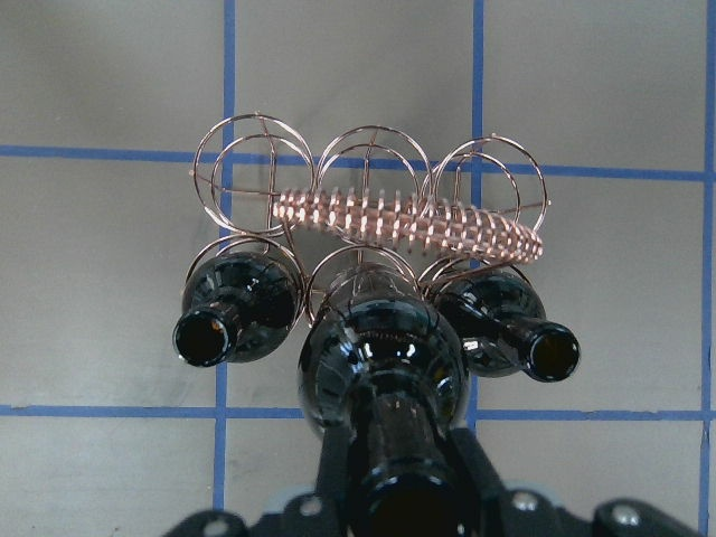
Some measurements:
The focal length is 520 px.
Going by depth from the camera, is the spot at 477,342 the nearer one relative to the spot at 676,293? Yep
From the spot at 65,478, how far is the spot at 539,432? 44.7 centimeters
Let me know the depth of the spot at 539,432. Looks like 50.1 centimeters.
the camera and the spot at 106,332 less than 25 centimeters apart? Nope
Taking depth into account, what's the distance between the spot at 106,332 and the spot at 565,35? Straight line: 51.9 centimeters.
Compute the norm of the vector from the spot at 676,293 to the spot at 477,342. 30.4 centimeters
100 centimeters — is the spot at 565,35 closer than that to the camera? Yep
